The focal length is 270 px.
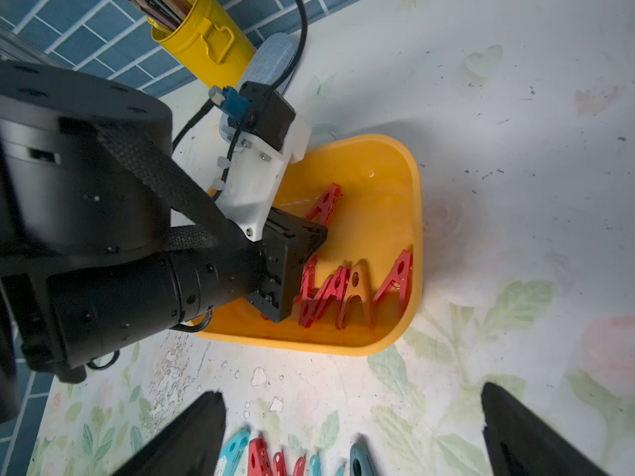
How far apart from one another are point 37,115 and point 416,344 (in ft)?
0.819

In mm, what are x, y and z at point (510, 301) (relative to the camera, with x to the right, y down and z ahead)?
(153, 46, 195)

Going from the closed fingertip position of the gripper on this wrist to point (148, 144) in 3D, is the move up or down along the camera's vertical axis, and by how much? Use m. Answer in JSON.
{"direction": "up", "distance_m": 0.088}

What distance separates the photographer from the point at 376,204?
0.276 metres

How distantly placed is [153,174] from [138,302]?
0.069m

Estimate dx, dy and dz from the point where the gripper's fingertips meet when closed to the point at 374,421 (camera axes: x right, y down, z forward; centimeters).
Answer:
(4.0, 9.5, 13.2)

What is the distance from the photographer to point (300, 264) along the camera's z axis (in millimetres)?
218

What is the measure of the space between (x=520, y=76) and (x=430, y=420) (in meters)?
0.296

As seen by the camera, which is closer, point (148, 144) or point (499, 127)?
point (148, 144)

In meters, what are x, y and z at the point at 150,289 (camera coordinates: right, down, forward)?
(-0.088, 0.026, 0.153)

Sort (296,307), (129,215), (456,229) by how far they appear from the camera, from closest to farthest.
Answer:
1. (129,215)
2. (456,229)
3. (296,307)

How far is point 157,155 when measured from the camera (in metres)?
0.118

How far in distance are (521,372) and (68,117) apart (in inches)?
11.01

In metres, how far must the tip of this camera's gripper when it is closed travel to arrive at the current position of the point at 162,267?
0.123

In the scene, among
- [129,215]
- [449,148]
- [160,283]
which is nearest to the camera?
[129,215]

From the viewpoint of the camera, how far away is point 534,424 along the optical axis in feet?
0.206

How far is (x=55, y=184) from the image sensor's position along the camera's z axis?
0.360 ft

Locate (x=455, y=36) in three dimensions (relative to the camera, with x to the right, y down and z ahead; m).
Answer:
(0.150, -0.203, 0.282)

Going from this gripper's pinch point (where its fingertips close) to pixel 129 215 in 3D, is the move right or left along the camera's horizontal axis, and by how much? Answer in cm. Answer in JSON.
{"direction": "left", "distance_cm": 9.2}

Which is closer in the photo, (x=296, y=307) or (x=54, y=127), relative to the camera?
(x=54, y=127)

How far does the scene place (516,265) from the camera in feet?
0.653

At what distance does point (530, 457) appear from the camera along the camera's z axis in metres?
0.059

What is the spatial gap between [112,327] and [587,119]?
35.1 centimetres

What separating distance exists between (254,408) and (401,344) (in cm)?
17.6

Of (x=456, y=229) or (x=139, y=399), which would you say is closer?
(x=456, y=229)

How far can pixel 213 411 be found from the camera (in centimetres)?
9.5

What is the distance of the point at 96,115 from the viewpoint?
10.4 cm
